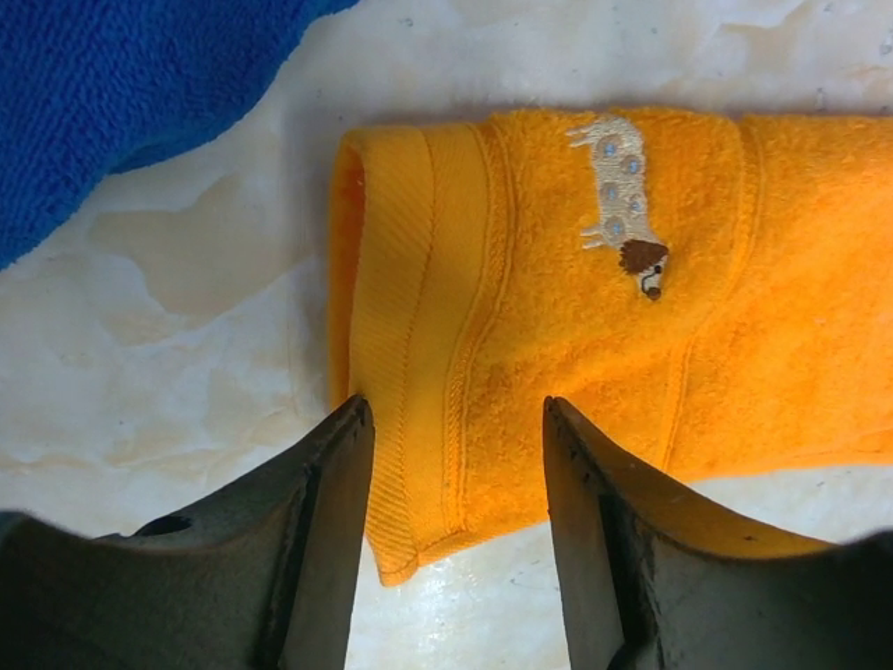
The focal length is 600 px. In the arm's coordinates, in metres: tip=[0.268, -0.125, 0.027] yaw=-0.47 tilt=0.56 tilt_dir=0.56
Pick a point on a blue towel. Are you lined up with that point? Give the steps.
Blue towel: at (25, 98)
Where the gripper would land: (453, 407)
Offset right in the picture ~ -0.067 m
Offset up in the picture ~ 0.074 m
Picture right, in the arm's axes = (cos(yaw), sin(yaw)) = (cos(-0.47), sin(-0.47)) = (0.892, -0.453)
Picture up, in the arm's axes = (-sin(yaw), cos(yaw)) = (0.453, 0.892)
Move = offset right * picture right + offset up * picture up = -0.067 * (0.892, -0.453) + 0.074 * (0.453, 0.892) = (-0.026, 0.096) m
Goal = tip + move = (0.268, -0.125) + (-0.026, 0.096) = (0.242, -0.029) m
Length of the move = sqrt((-0.026)**2 + 0.096**2) = 0.099 m
Lined up (within 0.02 m)? 0.099 >= 0.02, so no
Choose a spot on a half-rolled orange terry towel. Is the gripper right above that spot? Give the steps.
Half-rolled orange terry towel: at (826, 345)
Where the gripper would land: (453, 407)
Offset right in the picture ~ 0.131 m
Offset up in the picture ~ -0.003 m
Picture right, in the arm's axes = (cos(yaw), sin(yaw)) = (cos(-0.47), sin(-0.47)) = (0.892, -0.453)
Picture up, in the arm's axes = (-sin(yaw), cos(yaw)) = (0.453, 0.892)
Move = offset right * picture right + offset up * picture up = 0.131 * (0.892, -0.453) + (-0.003) * (0.453, 0.892) = (0.115, -0.062) m
Goal = tip + move = (0.268, -0.125) + (0.115, -0.062) = (0.383, -0.187) m
Length of the move = sqrt(0.115**2 + (-0.062)**2) = 0.131 m
Lined up (within 0.02 m)? 0.131 >= 0.02, so no
